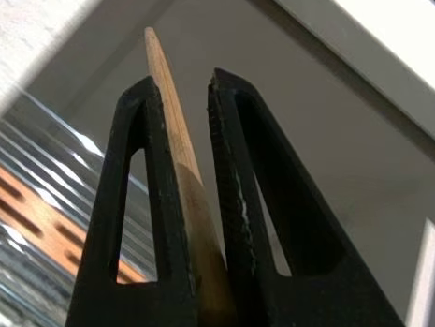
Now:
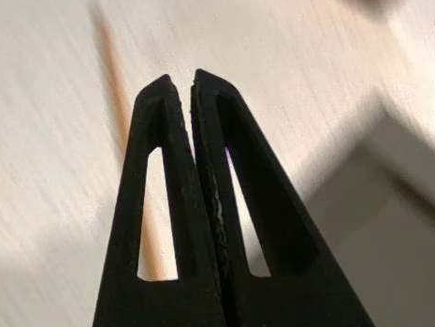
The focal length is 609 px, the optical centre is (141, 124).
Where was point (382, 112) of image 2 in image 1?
out of view
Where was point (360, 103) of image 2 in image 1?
out of view
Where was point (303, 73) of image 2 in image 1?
out of view
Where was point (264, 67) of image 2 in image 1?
out of view
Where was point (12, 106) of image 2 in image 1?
out of view
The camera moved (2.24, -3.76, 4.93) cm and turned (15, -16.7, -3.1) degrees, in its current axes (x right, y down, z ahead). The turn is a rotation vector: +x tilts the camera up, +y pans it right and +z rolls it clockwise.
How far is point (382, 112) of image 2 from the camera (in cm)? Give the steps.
Same point in image 1: out of view, so can't triangulate
Estimated depth ≈ 36.7 cm
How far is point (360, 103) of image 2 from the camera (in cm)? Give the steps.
Same point in image 1: out of view, so can't triangulate
Estimated depth ≈ 35.8 cm
